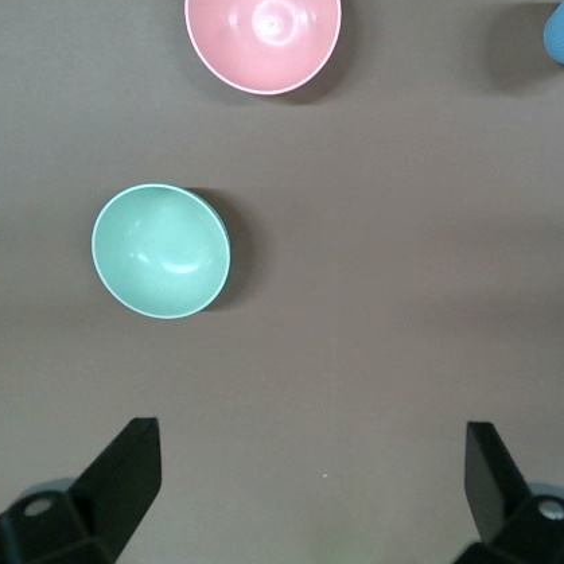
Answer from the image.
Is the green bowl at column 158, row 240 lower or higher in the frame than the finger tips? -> higher
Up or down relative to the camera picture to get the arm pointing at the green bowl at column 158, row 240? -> up
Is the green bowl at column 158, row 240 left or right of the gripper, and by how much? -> left by 18.7cm
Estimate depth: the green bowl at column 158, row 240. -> around 54.1cm
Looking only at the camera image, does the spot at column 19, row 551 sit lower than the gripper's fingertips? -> yes
